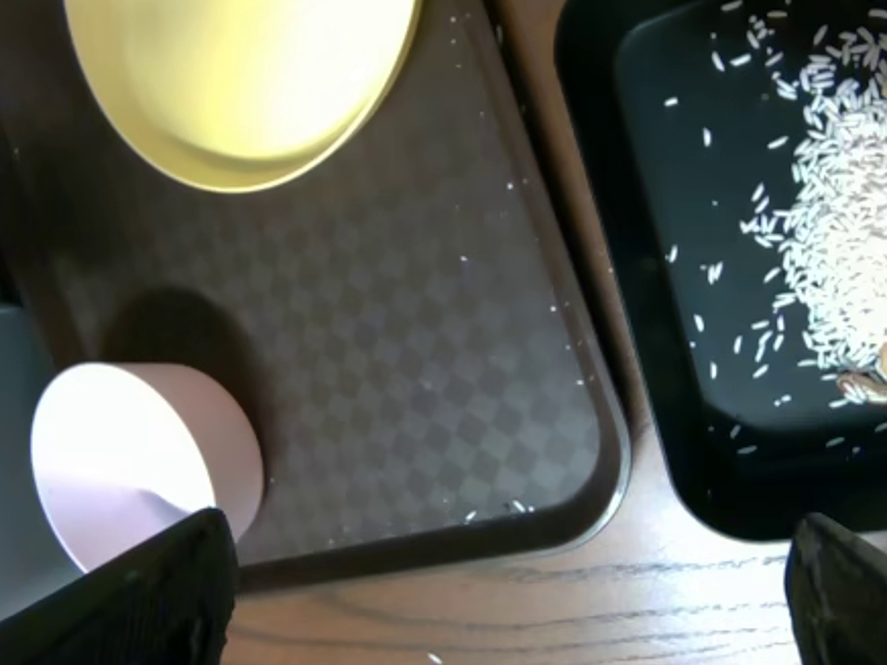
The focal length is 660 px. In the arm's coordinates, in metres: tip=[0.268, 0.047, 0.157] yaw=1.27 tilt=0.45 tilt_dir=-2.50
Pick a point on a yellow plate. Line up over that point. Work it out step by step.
Yellow plate: at (245, 55)
Spot straight below the gripper: (657, 365)
Offset right in the picture ≈ -0.188 m
Offset up in the picture ≈ 0.120 m
Picture right, in the arm's axes = (cos(yaw), sin(yaw)) = (cos(1.27), sin(1.27)) = (0.296, 0.955)
Picture up, in the arm's axes = (-sin(yaw), cos(yaw)) = (-0.955, 0.296)
Move = offset right × picture right + offset up × picture up = -0.188 × (0.296, 0.955) + 0.120 × (-0.955, 0.296) = (-0.170, -0.144) m
Target = tip + move = (0.268, 0.047) + (-0.170, -0.144) = (0.098, -0.097) m
Distance to move = √((-0.170)² + (-0.144)²) = 0.223 m
Lined up to begin with (within 0.02 m)? 0.223 ≥ 0.02, so no
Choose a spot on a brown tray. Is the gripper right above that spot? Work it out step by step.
Brown tray: at (361, 289)
Spot straight below the gripper: (657, 365)
Offset right in the picture ≈ -0.133 m
Offset up in the picture ≈ 0.018 m
Picture right, in the arm's axes = (cos(yaw), sin(yaw)) = (cos(1.27), sin(1.27)) = (0.296, 0.955)
Picture up, in the arm's axes = (-sin(yaw), cos(yaw)) = (-0.955, 0.296)
Move = offset right × picture right + offset up × picture up = -0.133 × (0.296, 0.955) + 0.018 × (-0.955, 0.296) = (-0.057, -0.122) m
Target = tip + move = (0.268, 0.047) + (-0.057, -0.122) = (0.211, -0.075) m
Distance to move = √((-0.057)² + (-0.122)²) = 0.135 m
Lined up (within 0.02 m)? 0.135 ≥ 0.02, so no
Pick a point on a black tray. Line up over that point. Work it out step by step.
Black tray: at (641, 17)
Spot straight below the gripper: (657, 365)
Offset right in the picture ≈ -0.013 m
Offset up in the picture ≈ 0.119 m
Picture right, in the arm's axes = (cos(yaw), sin(yaw)) = (cos(1.27), sin(1.27)) = (0.296, 0.955)
Picture up, in the arm's axes = (-sin(yaw), cos(yaw)) = (-0.955, 0.296)
Move = offset right × picture right + offset up × picture up = -0.013 × (0.296, 0.955) + 0.119 × (-0.955, 0.296) = (-0.117, 0.023) m
Target = tip + move = (0.268, 0.047) + (-0.117, 0.023) = (0.151, 0.070) m
Distance to move = √((-0.117)² + 0.023²) = 0.119 m
Lined up to begin with (within 0.02 m)? 0.119 ≥ 0.02, so no
